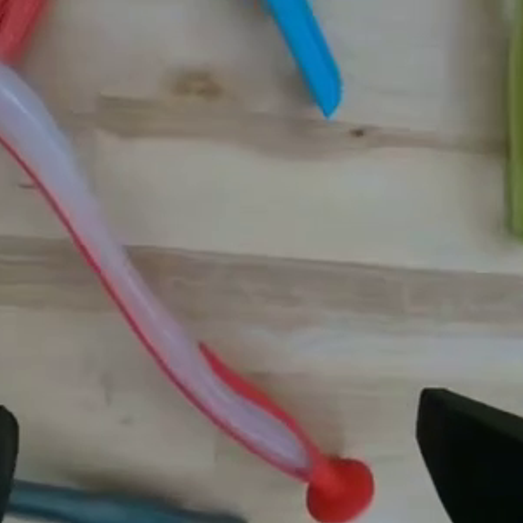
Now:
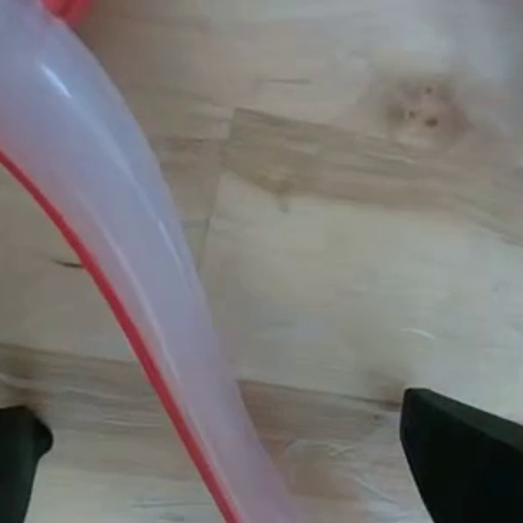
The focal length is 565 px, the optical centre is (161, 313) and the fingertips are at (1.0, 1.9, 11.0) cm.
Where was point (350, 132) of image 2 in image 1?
[159, 102]
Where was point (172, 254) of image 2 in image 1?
[79, 181]
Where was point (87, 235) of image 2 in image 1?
[39, 174]
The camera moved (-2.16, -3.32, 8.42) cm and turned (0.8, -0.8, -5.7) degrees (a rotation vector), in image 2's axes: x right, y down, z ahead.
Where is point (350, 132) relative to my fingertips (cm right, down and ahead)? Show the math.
Match in image 1: (159, 102)
Lens distortion: small
With the camera's turn undone = (159, 102) rotated by (-0.8, 0.8, 5.7) degrees = (187, 112)
Disparity in x = 187 - 350 = -163 px
Pixels from centre = 187 - 161 = 26 px
Depth = (focal length * move right - pixels from centre * move ahead) / disparity = (565 * (-2.16) - 26 * 8.42) / (-163) = (-1220.4 - 218.92) / (-163) = -1439.32 / (-163) = 8.8 cm
Right of the camera = (x - centre x) * depth / focal length = (350 - 161) * 8.8 / 565 = 2.9 cm
Down from the camera = (y - centre y) * depth / focal length = (132 - 313) * 8.8 / 565 = -2.8 cm
From the fingertips = (right, down, depth) - fingertips = (2.9, -2.8, 8.8) - (1.0, 1.9, 11.0) = (1.9, -4.7, -2.2) cm
Between the fingers? no
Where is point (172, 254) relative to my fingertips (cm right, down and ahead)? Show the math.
Match in image 1: (79, 181)
Lens distortion: small
With the camera's turn undone = (79, 181) rotated by (-0.8, 0.8, 5.7) degrees = (100, 182)
Disparity in x = 100 - 172 = -72 px
Pixels from centre = 100 - 161 = -61 px
Depth = (focal length * move right - pixels from centre * move ahead) / disparity = (565 * (-2.16) - (-61) * 8.42) / (-72) = (-1220.4 - (-513.62)) / (-72) = -706.78 / (-72) = 9.8 cm
Right of the camera = (x - centre x) * depth / focal length = (172 - 161) * 9.8 / 565 = 0.2 cm
Down from the camera = (y - centre y) * depth / focal length = (254 - 313) * 9.8 / 565 = -1.0 cm
From the fingertips = (right, down, depth) - fingertips = (0.2, -1.0, 9.8) - (1.0, 1.9, 11.0) = (-0.8, -2.9, -1.2) cm
Between the fingers? no
